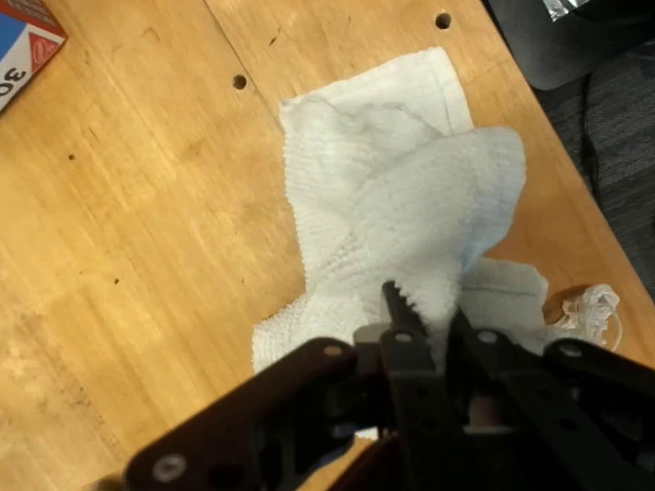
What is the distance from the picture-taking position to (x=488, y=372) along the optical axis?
11.4 cm

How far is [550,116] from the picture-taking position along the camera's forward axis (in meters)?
1.15

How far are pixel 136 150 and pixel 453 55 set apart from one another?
8.62 inches

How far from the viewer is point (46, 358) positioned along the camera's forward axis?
381mm

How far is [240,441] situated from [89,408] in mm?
349

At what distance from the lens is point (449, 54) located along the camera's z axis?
30.6 centimetres

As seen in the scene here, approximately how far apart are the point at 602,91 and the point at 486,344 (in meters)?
1.21

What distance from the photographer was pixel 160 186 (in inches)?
13.74

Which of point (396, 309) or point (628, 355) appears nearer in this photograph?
point (396, 309)

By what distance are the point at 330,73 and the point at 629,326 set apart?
0.808 feet

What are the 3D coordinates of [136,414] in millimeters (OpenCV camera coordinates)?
(-145, 128, 377)

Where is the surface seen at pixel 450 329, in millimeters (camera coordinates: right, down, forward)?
(35, 24, 142)

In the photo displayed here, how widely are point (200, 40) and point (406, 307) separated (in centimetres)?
26.0

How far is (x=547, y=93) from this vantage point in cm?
114.2

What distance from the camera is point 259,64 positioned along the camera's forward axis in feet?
1.07

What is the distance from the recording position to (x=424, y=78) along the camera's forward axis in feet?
1.01

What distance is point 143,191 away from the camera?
0.35m

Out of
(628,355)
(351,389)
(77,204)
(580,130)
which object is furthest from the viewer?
(580,130)

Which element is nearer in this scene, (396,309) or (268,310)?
(396,309)

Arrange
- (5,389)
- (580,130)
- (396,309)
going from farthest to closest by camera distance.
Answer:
(580,130), (5,389), (396,309)

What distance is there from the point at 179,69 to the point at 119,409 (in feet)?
0.83

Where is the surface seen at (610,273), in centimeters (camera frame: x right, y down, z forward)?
(17.5, 1.8, 31.0)

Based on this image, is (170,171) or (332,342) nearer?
(332,342)
